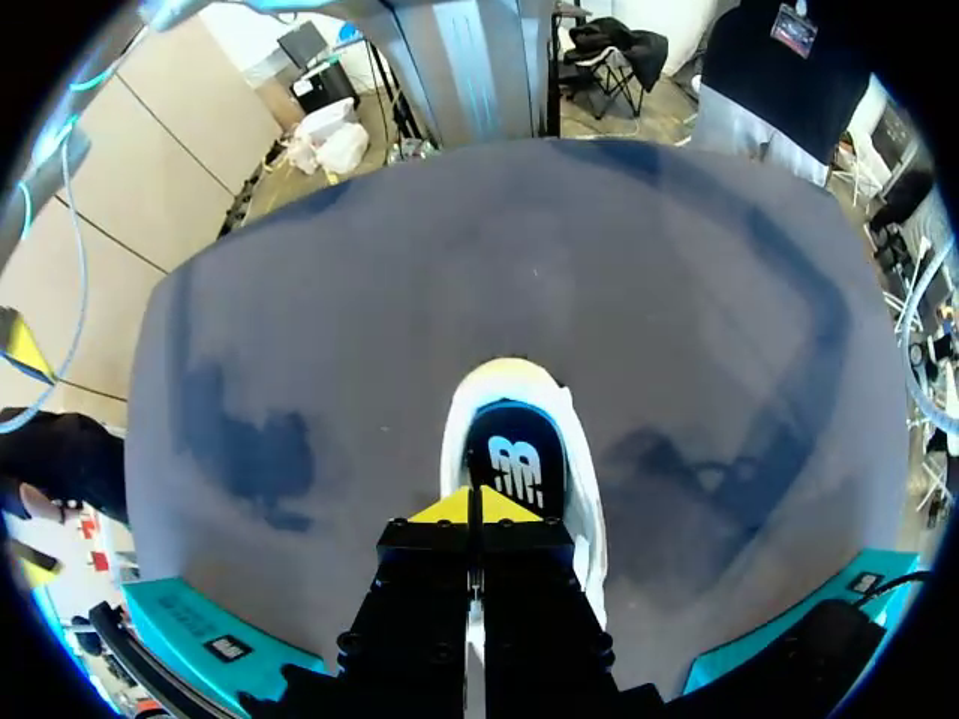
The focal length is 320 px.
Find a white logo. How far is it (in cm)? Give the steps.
Position in the image: (517, 460)
Edges: (498, 474), (540, 470)
Size in the image = sqrt((540 - 498)^2 + (474 - 470)^2) = 42 px
Physical size ≈ 2.6 cm
Depth = focal length * physical size / size in the image = 320 * 2.6 / 42 = 19.8 cm
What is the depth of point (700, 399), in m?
0.232
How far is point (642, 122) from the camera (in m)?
1.303
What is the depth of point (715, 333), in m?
0.244
